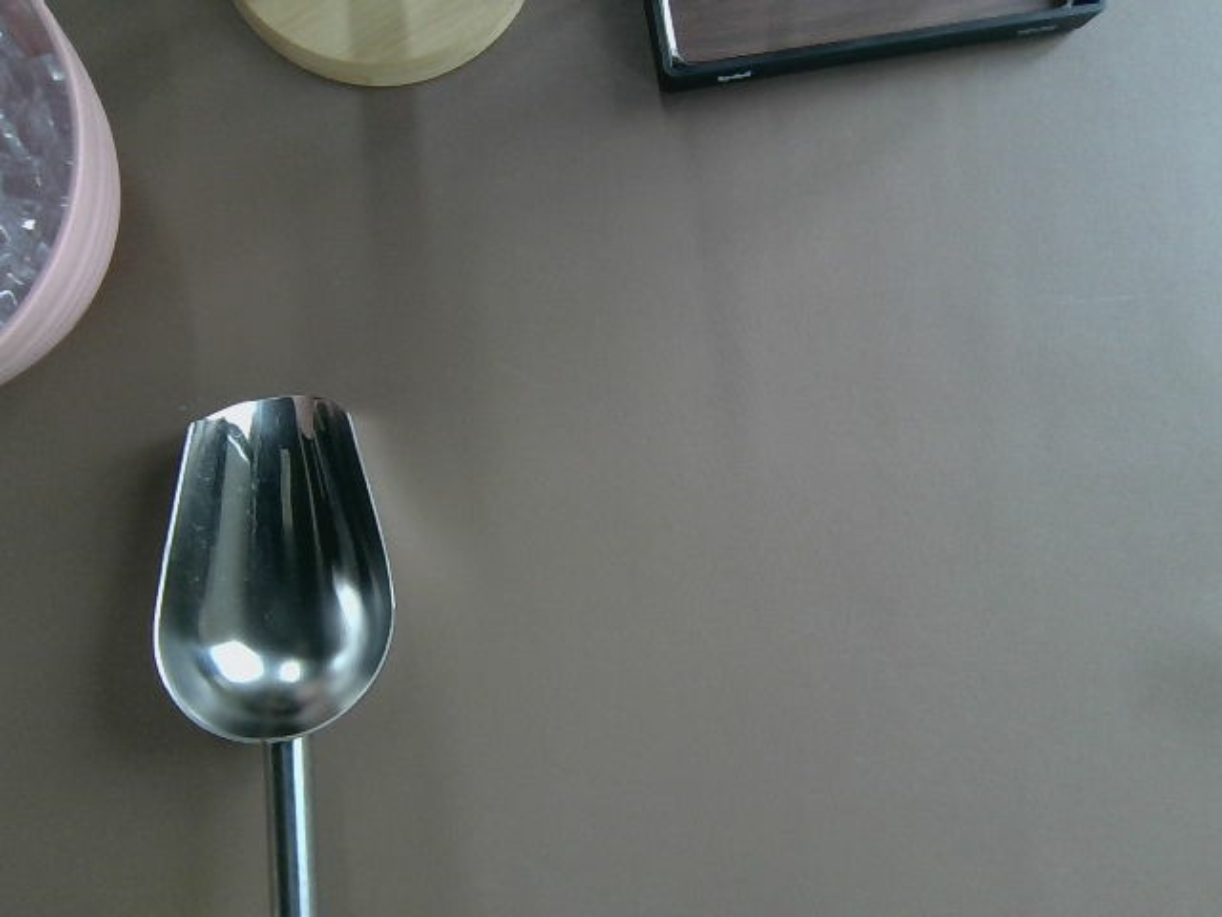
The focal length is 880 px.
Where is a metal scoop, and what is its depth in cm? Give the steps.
Location: (273, 625)
Endpoints: (156, 638), (379, 668)
Span in pixels = sqrt((379 - 156)^2 + (668 - 638)^2) = 225 px
Real span ≈ 9.0 cm
Depth = focal length * real span / span in pixels = 880 * 9.0 / 225 = 35.2 cm
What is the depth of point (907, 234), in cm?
41.5
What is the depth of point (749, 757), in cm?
40.3
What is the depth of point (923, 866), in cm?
40.5
